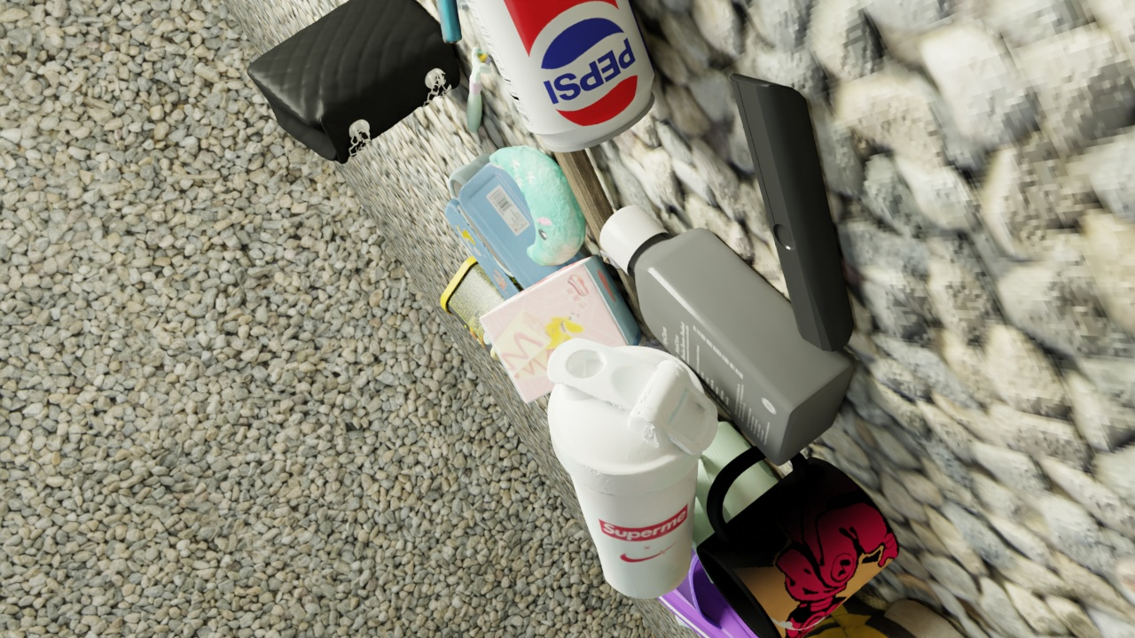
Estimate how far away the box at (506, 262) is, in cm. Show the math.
Opposite edges: (456, 171), (638, 343)
Real span across the line of sight ≈ 22.6 cm
Apparent span = √((638 − 456)² + (343 − 171)²) = 250 px
Focal length ≈ 810 px
Depth = focal length × real span ÷ apparent span = 810 × 22.6 ÷ 250 = 73.2 cm
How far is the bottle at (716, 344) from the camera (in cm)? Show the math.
Opposite edges: (614, 212), (829, 427)
Real span across the line of sight ≈ 18.0 cm
Apparent span = √((829 − 614)² + (427 − 212)²) = 304 px
Depth = focal length × real span ÷ apparent span = 810 × 18.0 ÷ 304 = 48.0 cm
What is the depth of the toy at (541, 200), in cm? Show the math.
Opposite edges: (518, 145), (566, 263)
Real span across the line of sight ≈ 10.1 cm
Apparent span = √((566 − 518)² + (263 − 145)²) = 127 px
Depth = focal length × real span ÷ apparent span = 810 × 10.1 ÷ 127 = 64.4 cm
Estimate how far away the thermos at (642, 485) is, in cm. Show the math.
Opposite edges: (632, 345), (632, 598)
Real span across the line of sight ≈ 16.7 cm
Apparent span = 598 − 345 = 253 px
Depth = focal length × real span ÷ apparent span = 810 × 16.7 ÷ 253 = 53.5 cm
